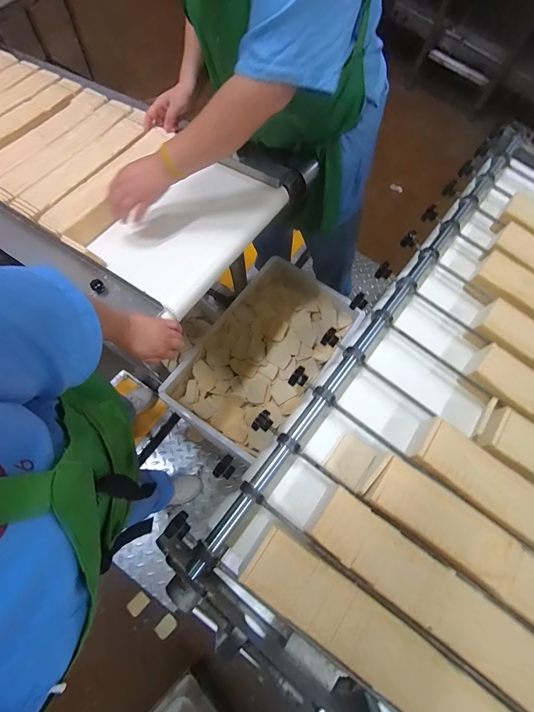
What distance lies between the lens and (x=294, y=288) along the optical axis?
3.819 feet

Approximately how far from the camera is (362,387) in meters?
0.578

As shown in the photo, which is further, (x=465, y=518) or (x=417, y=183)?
(x=417, y=183)

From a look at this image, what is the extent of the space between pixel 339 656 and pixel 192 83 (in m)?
1.089

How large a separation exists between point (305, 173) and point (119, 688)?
1825mm

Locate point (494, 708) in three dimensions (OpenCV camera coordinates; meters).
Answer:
(0.267, 0.414, 0.383)

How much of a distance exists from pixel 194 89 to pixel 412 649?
1116mm

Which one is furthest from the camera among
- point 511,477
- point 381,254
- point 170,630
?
point 381,254

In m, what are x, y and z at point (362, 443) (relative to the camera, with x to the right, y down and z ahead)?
(0.156, 0.143, 0.534)

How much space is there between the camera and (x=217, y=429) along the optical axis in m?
1.071

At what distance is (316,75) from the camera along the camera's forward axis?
52.4cm

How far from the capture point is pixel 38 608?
204 mm

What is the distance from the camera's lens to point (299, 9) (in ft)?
1.488

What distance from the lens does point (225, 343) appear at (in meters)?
1.094

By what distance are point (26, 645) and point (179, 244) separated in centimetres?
66.2

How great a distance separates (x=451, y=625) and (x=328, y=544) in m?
0.174

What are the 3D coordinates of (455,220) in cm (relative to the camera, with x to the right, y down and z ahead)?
(39.4, -28.4, 68.2)

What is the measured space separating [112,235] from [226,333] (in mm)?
475

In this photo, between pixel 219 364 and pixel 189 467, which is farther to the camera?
pixel 189 467

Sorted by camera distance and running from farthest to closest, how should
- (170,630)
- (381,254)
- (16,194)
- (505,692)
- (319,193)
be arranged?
(381,254) > (170,630) > (319,193) > (16,194) > (505,692)

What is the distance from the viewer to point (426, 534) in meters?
0.448

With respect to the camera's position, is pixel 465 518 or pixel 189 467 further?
pixel 189 467

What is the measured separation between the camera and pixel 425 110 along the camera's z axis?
2.092m
